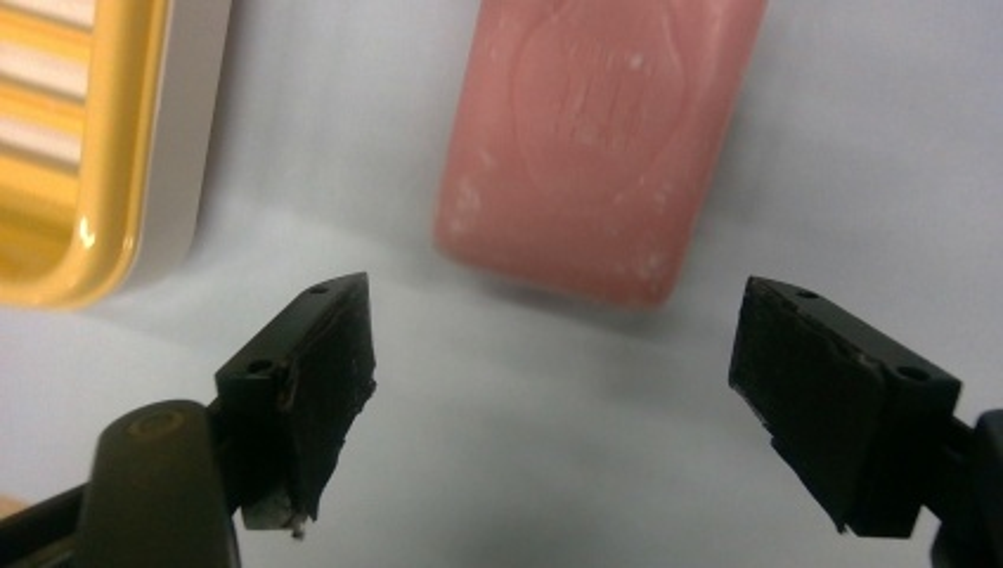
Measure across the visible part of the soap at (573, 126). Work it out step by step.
Actual size ~ 5.0 cm
Opposite edges: (458, 100), (714, 158)
Size in pixels = sqrt((714 - 458)**2 + (158 - 100)**2) = 262 px
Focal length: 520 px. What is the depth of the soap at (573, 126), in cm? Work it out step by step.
Depth = focal length * actual size / size in pixels = 520 * 5.0 / 262 = 9.9 cm
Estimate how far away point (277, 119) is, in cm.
13.1
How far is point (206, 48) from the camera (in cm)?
11.4
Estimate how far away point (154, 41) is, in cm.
9.9
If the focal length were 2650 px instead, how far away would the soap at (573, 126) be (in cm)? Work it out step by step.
Depth = focal length * actual size / size in pixels = 2650 * 5.0 / 262 = 50.6 cm
